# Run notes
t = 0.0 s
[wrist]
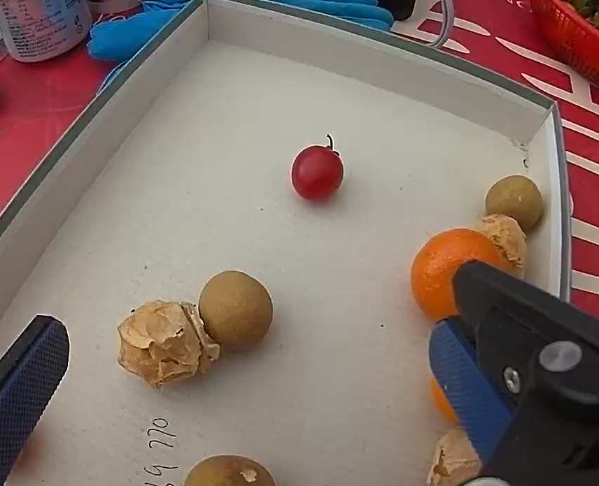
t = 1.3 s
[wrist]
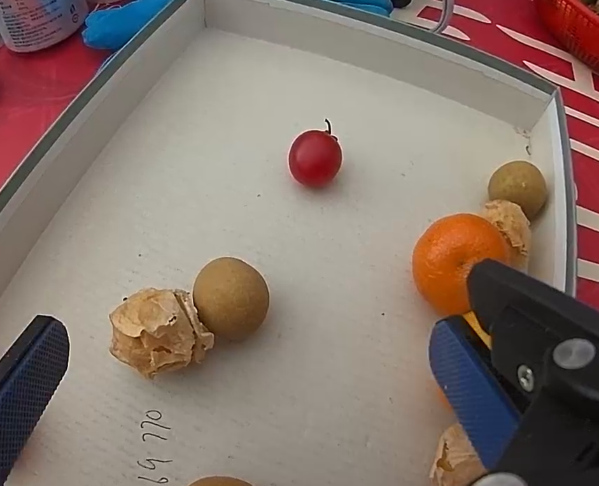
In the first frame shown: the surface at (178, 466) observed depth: 12.6 cm
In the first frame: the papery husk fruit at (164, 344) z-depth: 12.1 cm
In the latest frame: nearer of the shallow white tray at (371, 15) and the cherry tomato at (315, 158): the cherry tomato
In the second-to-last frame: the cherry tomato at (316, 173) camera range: 16.7 cm
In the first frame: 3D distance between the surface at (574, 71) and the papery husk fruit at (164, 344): 33.5 cm
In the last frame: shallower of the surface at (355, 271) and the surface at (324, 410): the surface at (324, 410)
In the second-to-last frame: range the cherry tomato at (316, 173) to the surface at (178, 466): 11.9 cm
